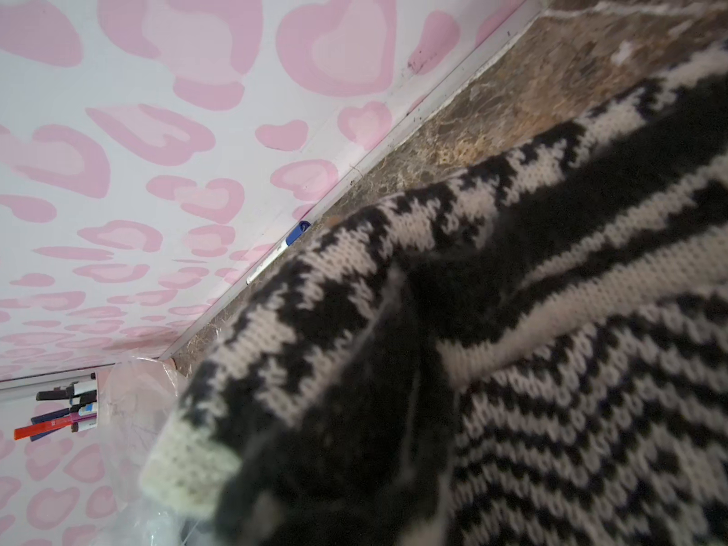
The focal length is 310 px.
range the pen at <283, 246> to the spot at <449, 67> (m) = 0.227
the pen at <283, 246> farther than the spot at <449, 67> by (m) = 0.137
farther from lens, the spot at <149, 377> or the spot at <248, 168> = spot at <149, 377>
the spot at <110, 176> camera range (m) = 0.238
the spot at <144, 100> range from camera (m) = 0.189
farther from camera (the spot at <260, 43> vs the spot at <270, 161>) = spot at <270, 161>
